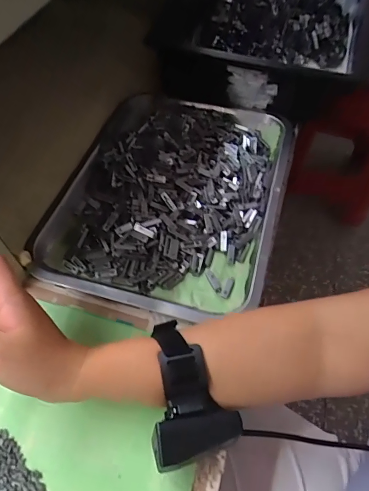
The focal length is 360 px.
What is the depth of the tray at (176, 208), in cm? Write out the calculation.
Edges: (27, 242), (261, 296)
True size ≈ 29.7 cm
Apparent size = √((261 - 27)² + (296 - 242)²) = 240 px
Distance = focal length · true size / apparent size = 360 · 29.7 / 240 = 44.5 cm
